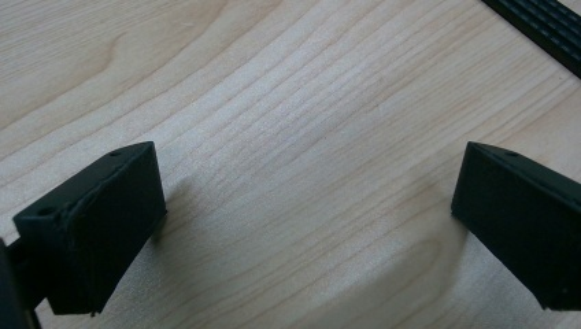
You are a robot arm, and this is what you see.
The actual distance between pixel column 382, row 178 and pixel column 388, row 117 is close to 0.024 m.
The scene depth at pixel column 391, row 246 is 0.091 m.
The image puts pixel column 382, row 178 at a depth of 0.099 m.
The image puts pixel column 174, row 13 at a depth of 0.124 m.
